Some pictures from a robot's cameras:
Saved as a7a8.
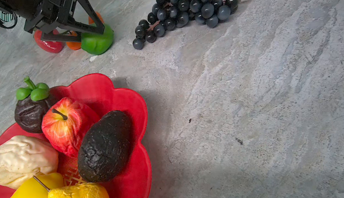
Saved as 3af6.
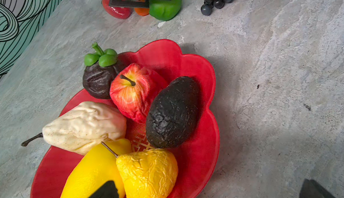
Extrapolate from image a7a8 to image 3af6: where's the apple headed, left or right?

right

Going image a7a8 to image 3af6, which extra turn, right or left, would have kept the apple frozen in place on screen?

right

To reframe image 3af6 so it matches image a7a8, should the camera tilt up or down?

up

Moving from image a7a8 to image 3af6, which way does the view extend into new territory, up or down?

down

